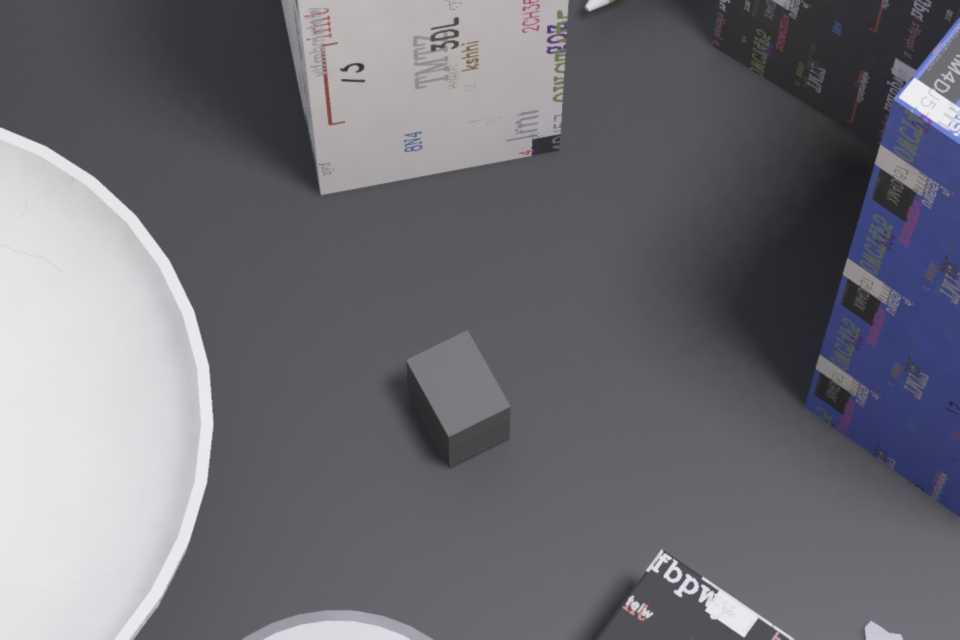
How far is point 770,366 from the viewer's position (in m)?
0.847

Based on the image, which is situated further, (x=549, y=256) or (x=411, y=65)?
(x=549, y=256)

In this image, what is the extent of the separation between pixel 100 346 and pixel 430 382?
0.092 m

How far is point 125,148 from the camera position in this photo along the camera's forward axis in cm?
87.2

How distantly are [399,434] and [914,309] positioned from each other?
164 millimetres

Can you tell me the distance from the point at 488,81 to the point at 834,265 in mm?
115

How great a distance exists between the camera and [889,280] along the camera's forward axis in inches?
29.07

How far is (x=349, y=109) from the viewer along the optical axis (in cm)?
81.9

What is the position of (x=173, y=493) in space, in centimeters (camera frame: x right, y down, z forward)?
(-8.1, 4.6, 80.2)

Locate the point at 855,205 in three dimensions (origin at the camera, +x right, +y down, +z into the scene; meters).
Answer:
(0.106, -0.032, 0.865)

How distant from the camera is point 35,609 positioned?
0.813 m

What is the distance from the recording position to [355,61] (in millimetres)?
793

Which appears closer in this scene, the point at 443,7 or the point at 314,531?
the point at 443,7

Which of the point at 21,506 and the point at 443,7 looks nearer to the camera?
the point at 443,7

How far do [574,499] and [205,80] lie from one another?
16.5 centimetres

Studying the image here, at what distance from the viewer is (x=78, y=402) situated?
0.834m

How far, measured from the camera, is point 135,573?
799 mm

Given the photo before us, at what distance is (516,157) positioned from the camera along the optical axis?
0.869 m

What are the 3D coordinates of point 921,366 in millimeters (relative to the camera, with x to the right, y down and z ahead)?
(111, 12, 767)

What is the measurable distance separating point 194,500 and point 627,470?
12.7 centimetres

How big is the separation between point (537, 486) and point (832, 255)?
4.26 inches
